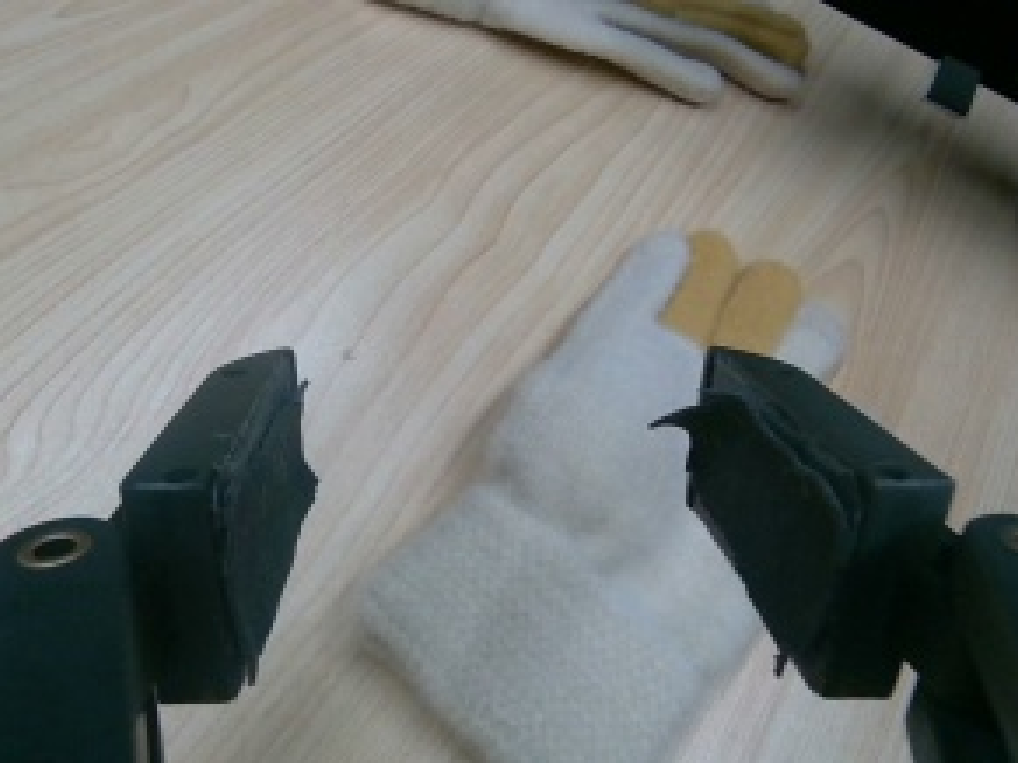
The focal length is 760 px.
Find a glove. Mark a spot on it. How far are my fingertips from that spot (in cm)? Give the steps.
Where the fingertips would meet: pixel (515, 433), depth ≈ 11.2 cm
Glove: pixel (557, 614), depth ≈ 18.5 cm
Forward = object depth - fingertip depth = 18.5 - 11.2 = 7.3 cm
Right of the fingertips ≈ 1.7 cm
Down from the fingertips ≈ 4.5 cm
Straight-line distance = √(forward² + right² + down²) = √(7.3² + 1.7² + 4.5²) = 8.7 cm
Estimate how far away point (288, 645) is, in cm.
18.1
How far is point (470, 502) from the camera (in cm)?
20.0
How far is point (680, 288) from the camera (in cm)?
24.7
